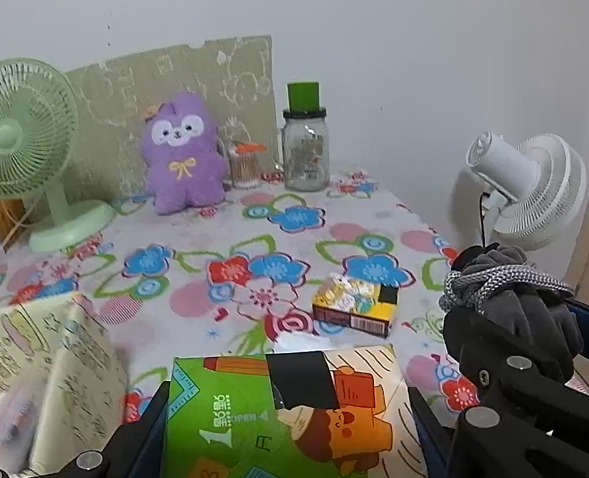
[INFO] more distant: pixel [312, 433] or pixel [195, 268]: pixel [195, 268]
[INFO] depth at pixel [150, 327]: 34 cm
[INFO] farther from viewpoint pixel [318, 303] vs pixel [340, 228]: pixel [340, 228]
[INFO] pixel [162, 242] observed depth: 51 cm
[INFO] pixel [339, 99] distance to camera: 72 cm
